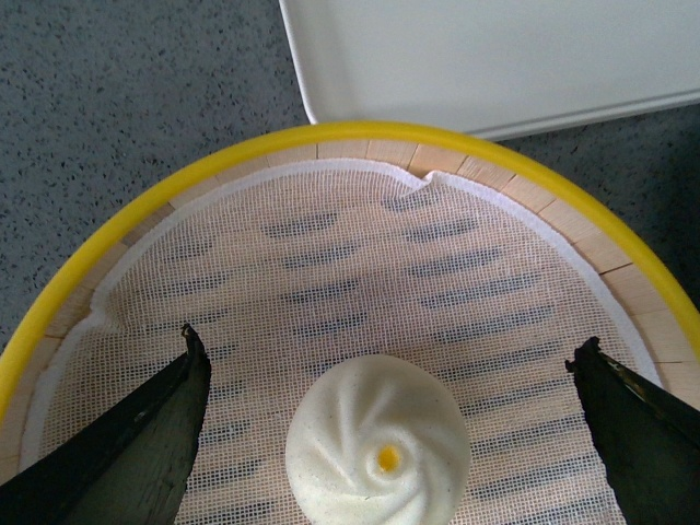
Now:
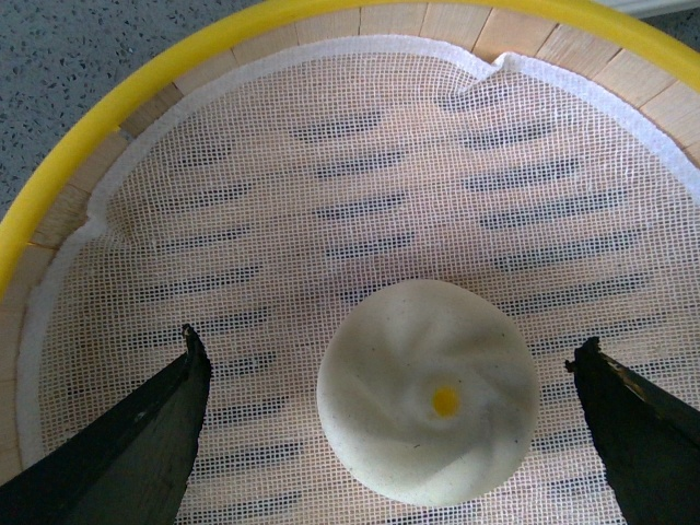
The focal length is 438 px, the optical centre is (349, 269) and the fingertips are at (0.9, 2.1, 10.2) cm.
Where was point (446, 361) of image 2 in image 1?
[389, 425]
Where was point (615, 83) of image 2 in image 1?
[517, 195]
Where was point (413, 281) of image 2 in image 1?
[365, 356]
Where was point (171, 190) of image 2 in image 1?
[160, 282]
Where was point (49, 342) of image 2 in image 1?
[50, 419]
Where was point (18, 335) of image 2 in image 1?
[25, 414]
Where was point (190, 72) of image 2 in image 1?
[182, 193]
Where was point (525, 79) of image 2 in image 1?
[451, 189]
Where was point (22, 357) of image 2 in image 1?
[26, 433]
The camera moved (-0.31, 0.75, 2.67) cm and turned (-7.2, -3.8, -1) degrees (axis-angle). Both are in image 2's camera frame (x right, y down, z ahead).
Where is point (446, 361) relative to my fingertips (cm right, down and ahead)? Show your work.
In image 1: (389, 425)
Lens distortion: small
With the camera's turn undone = (389, 425) rotated by (7.2, 3.8, 1) degrees = (414, 367)
Disparity in x = 414 − 446 = -32 px
Pixels from centre = 414 − 349 = 65 px
Depth = (focal length × move right − pixels from centre × move ahead) ÷ disparity = (438 × (-0.31) − 65 × 2.67) ÷ (-32) = (-135.78 − 173.55) ÷ (-32) = -309.33 ÷ (-32) = 9.7 cm
Right of the camera = (x − centre x) × depth ÷ focal length = (446 − 349) × 9.7 ÷ 438 = 2.1 cm
Down from the camera = (y − centre y) × depth ÷ focal length = (361 − 269) × 9.7 ÷ 438 = 2.0 cm
From the fingertips = (right, down, depth) − fingertips = (2.1, 2.0, 9.7) − (0.9, 2.1, 10.2) = (1.2, -0.1, -0.5) cm
Would closing now pinch that exact spot? yes
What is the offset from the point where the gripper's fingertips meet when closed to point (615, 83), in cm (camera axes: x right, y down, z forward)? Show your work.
In image 1: (517, 195)
Lens distortion: small
With the camera's turn undone = (517, 195) rotated by (7.2, 3.8, 1) degrees = (559, 137)
Disparity in x = 559 − 615 = -56 px
Pixels from centre = 559 − 349 = 210 px
Depth = (focal length × move right − pixels from centre × move ahead) ÷ disparity = (438 × (-0.31) − 210 × 2.67) ÷ (-56) = (-135.78 − 560.7) ÷ (-56) = -696.48 ÷ (-56) = 12.4 cm
Right of the camera = (x − centre x) × depth ÷ focal length = (615 − 349) × 12.4 ÷ 438 = 7.5 cm
Down from the camera = (y − centre y) × depth ÷ focal length = (83 − 269) × 12.4 ÷ 438 = -5.3 cm
From the fingertips = (right, down, depth) − fingertips = (7.5, -5.3, 12.4) − (0.9, 2.1, 10.2) = (6.6, -7.4, 2.2) cm
Would closing now pinch that exact spot? no
